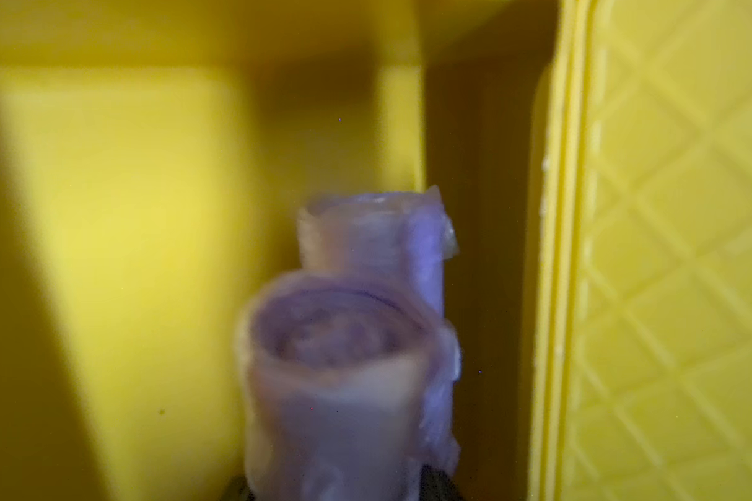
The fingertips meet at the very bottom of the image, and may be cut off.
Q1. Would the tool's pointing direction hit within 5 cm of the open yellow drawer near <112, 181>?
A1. no

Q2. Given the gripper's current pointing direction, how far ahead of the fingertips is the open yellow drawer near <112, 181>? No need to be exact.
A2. ~3 cm

